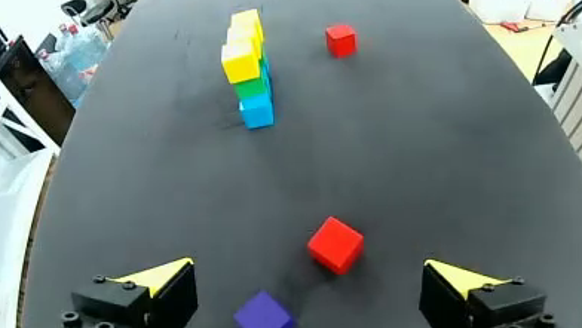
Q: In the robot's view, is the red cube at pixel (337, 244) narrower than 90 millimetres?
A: Yes.
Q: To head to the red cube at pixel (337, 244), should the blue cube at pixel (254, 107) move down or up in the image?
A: Down.
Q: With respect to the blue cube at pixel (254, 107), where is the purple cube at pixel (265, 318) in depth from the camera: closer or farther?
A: Closer.
